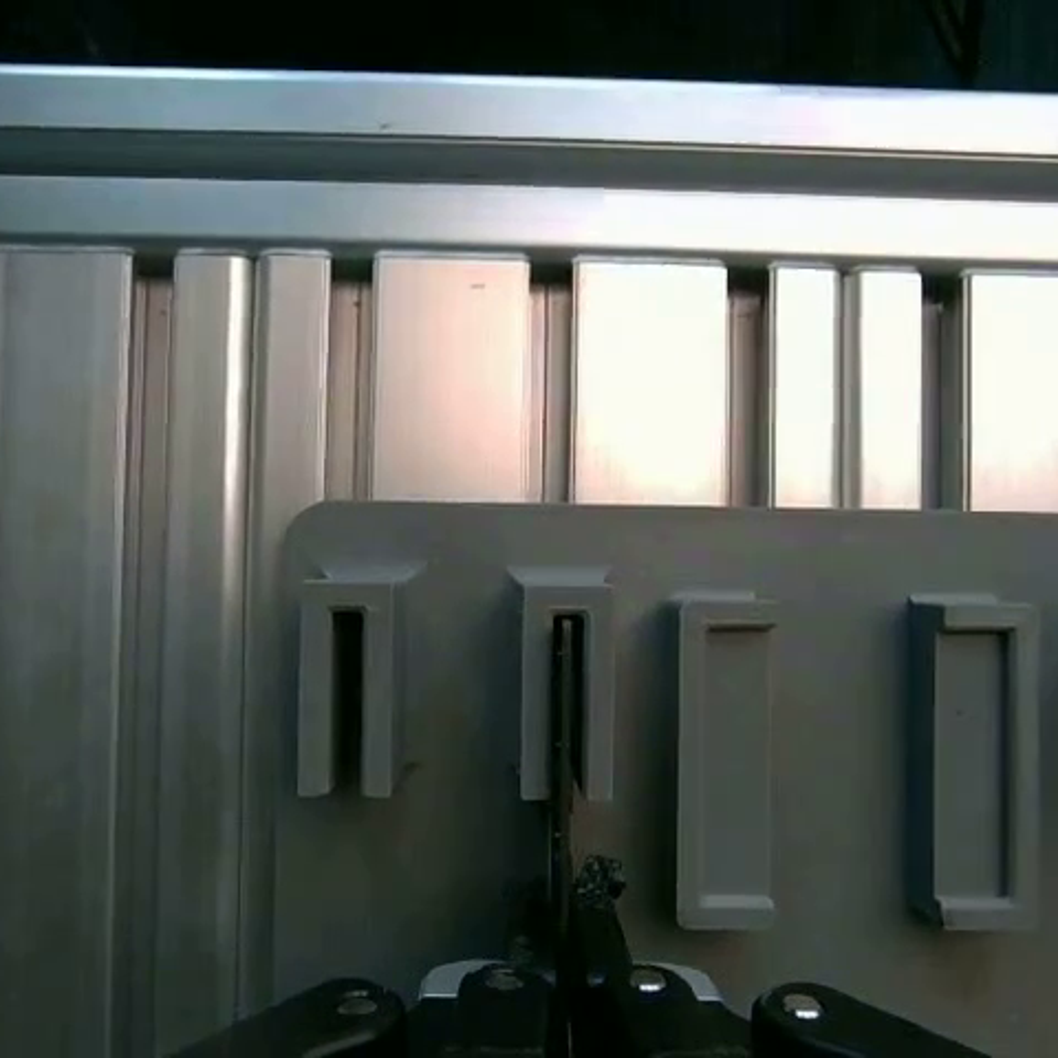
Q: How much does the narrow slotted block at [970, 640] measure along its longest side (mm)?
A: 60 mm
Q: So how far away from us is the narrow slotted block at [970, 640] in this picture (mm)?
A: 159 mm
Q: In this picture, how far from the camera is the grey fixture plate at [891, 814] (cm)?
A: 16.6 cm
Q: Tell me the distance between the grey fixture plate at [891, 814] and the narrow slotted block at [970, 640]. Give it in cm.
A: 3.7 cm
